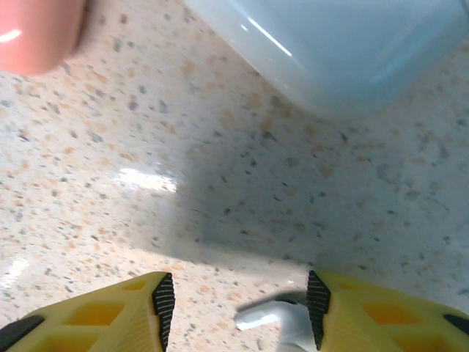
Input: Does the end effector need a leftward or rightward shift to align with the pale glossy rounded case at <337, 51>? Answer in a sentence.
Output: To line up with the pale glossy rounded case at <337, 51>, the gripper must shift right.
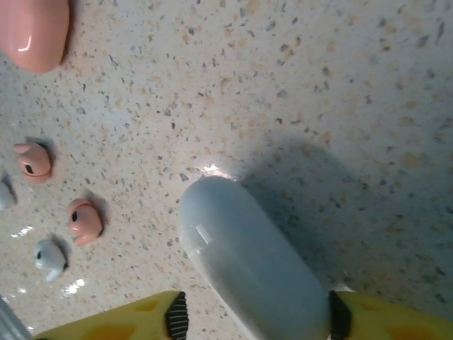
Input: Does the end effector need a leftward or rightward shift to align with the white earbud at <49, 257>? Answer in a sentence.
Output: To line up with the white earbud at <49, 257>, the gripper must shift left.
